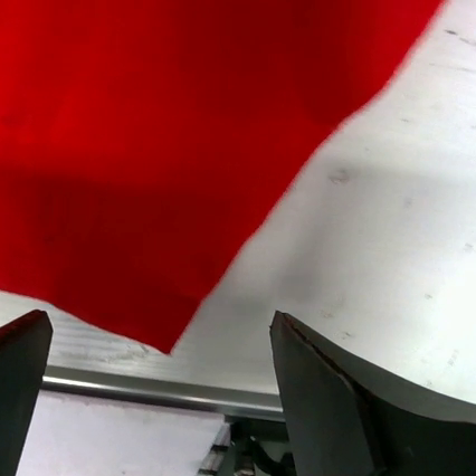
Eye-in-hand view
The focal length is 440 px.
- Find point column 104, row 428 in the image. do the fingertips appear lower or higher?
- higher
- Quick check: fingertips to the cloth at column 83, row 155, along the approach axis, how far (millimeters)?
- 17mm
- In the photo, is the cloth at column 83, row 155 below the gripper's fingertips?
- no
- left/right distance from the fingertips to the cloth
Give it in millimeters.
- left by 19mm
